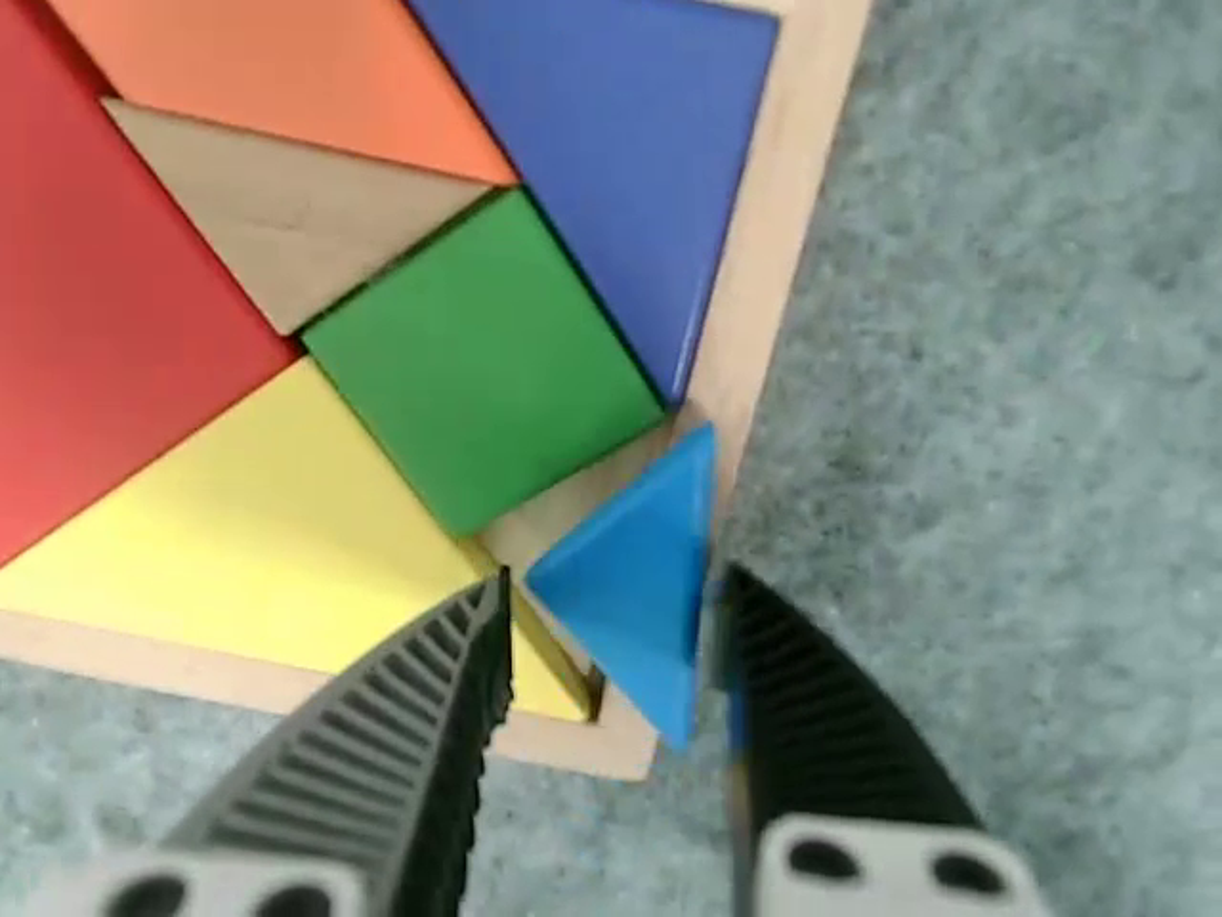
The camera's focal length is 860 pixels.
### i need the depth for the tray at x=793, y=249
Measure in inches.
Roughly 4.3 inches.

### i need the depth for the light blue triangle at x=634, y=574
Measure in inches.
Roughly 4.6 inches.

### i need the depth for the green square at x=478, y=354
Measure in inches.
Roughly 4.5 inches.

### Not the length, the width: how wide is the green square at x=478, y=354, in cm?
Roughly 3.6 centimetres.

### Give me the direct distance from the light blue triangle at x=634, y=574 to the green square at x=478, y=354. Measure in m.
Roughly 0.036 metres.

